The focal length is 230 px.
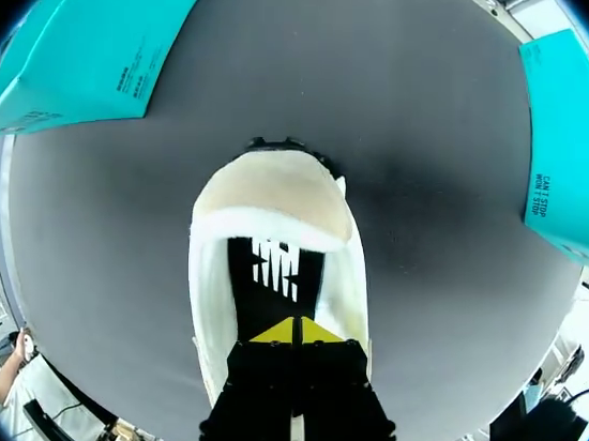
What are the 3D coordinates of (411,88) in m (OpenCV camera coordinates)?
(0.101, -0.118, 0.152)

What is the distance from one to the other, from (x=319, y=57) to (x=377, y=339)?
268 mm

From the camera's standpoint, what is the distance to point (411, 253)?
178 mm

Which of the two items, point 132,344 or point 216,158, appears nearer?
point 216,158

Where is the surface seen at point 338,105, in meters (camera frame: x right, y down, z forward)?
(0.034, -0.090, 0.157)

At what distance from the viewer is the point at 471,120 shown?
0.15 m

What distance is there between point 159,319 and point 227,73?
0.25m

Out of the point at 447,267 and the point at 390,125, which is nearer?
the point at 390,125

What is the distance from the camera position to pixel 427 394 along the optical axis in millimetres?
220

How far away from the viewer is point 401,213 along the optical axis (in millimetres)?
172

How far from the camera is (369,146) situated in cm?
16.3

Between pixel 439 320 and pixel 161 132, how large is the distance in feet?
1.09

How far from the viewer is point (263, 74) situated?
0.15 metres

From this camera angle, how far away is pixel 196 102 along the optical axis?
0.511 feet

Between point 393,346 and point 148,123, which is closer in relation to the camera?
point 148,123

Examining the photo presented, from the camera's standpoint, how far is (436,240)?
0.18m

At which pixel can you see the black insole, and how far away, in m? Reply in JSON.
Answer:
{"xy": [270, 282], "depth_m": 0.145}

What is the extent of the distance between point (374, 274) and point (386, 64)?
0.610 ft
